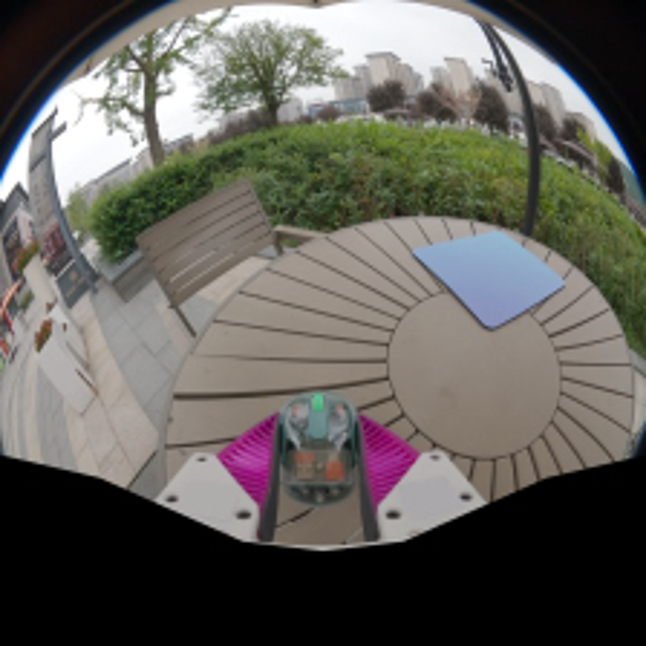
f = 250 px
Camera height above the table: 23.4 centimeters
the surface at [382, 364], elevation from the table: 0.0 centimeters
